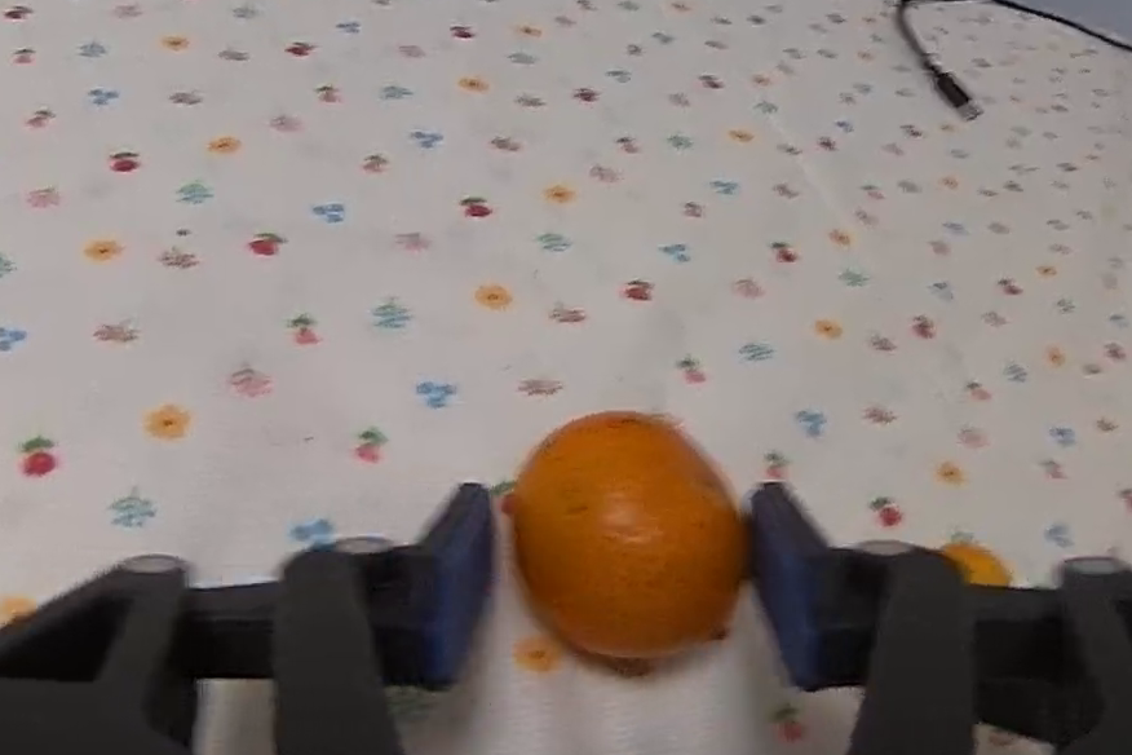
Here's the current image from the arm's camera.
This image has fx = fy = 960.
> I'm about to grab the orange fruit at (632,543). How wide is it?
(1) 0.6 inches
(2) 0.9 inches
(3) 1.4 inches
3
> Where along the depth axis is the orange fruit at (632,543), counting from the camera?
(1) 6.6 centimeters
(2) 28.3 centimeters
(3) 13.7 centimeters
3
